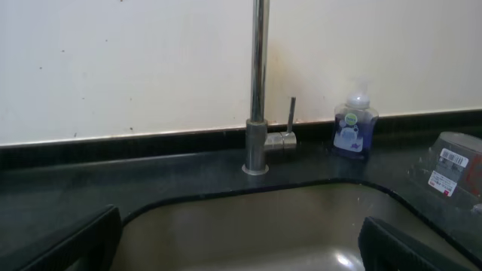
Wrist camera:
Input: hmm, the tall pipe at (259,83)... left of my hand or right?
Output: Right!
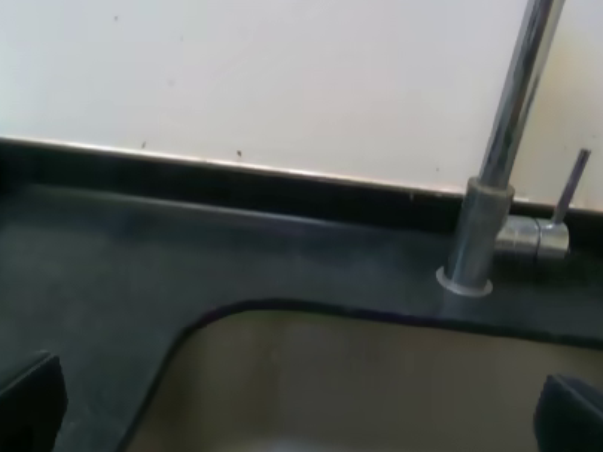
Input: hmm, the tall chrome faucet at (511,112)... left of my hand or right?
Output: Right!
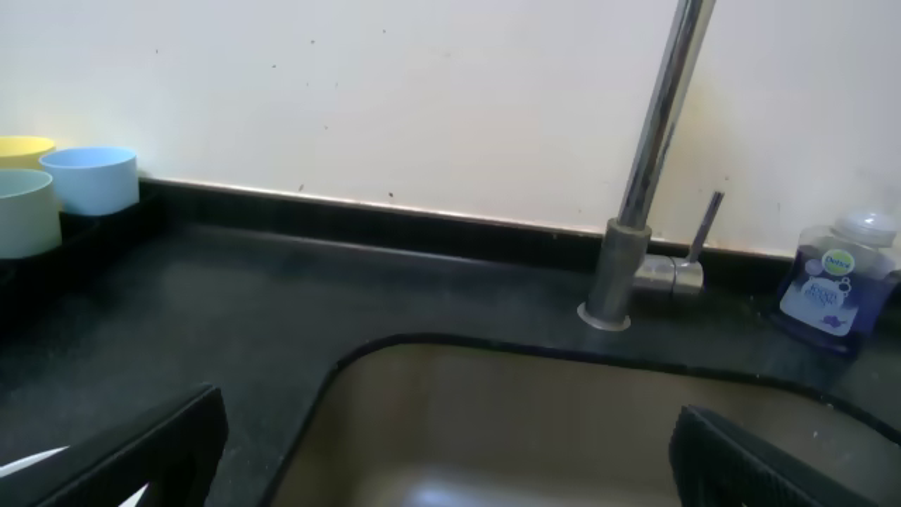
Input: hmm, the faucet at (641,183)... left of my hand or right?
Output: Right!
